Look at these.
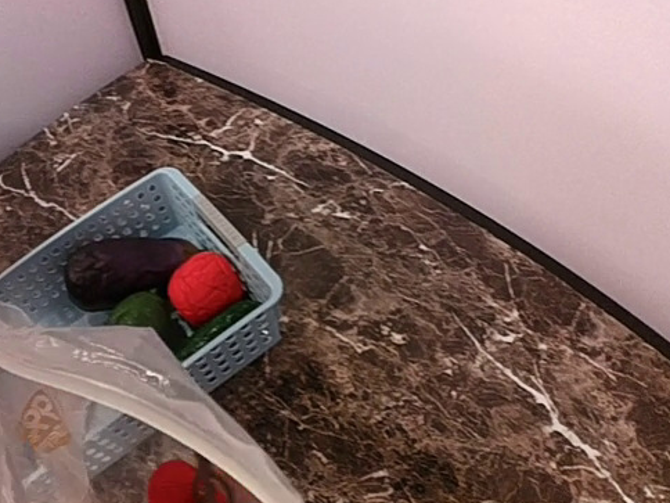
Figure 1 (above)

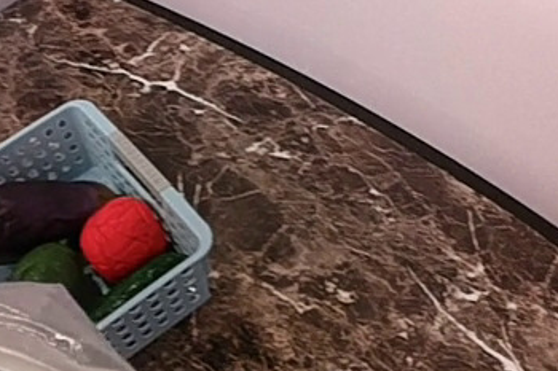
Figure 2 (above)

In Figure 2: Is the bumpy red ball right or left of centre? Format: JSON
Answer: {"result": "left"}
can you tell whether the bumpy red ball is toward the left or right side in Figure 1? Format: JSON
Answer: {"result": "left"}
